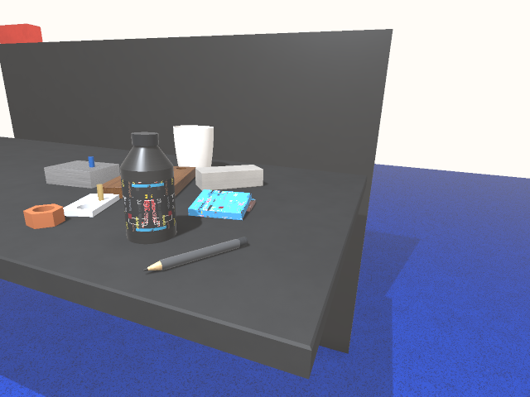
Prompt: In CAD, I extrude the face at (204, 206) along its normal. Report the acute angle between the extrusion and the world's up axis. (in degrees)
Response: 11

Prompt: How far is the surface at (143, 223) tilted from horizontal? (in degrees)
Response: 90

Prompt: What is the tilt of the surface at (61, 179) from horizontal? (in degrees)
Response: 90

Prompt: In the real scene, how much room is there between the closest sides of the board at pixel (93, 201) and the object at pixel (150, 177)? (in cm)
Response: 9

